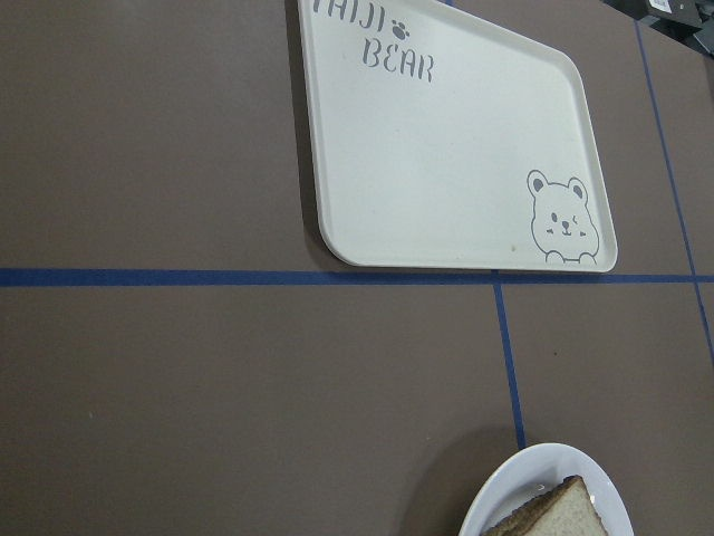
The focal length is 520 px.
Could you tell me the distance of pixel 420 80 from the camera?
478mm

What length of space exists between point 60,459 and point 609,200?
23.83 inches

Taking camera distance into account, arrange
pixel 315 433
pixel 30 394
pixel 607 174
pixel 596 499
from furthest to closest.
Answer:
pixel 607 174 > pixel 596 499 > pixel 315 433 > pixel 30 394

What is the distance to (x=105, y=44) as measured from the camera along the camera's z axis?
0.327 meters

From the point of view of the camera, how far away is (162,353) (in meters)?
0.306

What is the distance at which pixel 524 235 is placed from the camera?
513 millimetres

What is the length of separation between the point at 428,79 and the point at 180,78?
0.235m

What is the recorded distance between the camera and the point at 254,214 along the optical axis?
14.09 inches

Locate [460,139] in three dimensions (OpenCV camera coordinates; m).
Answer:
(0.097, -0.125, 0.492)

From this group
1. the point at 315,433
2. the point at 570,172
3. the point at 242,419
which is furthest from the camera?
the point at 570,172

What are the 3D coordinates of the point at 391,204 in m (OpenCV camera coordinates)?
(0.027, -0.054, 0.426)

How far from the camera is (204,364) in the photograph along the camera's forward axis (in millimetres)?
319

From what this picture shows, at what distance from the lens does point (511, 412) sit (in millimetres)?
455

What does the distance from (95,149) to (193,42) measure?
4.26 inches

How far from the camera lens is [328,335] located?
1.215 feet

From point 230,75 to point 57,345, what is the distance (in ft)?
0.702

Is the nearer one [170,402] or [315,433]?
[170,402]

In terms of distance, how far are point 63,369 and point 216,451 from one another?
9.8 cm

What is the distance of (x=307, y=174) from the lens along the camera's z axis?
1.274ft

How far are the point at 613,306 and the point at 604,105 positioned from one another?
0.266 m

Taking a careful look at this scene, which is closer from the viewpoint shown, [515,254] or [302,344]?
[302,344]

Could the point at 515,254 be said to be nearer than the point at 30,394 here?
No

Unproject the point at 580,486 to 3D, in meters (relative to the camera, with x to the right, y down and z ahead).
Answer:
(0.178, 0.172, 0.413)
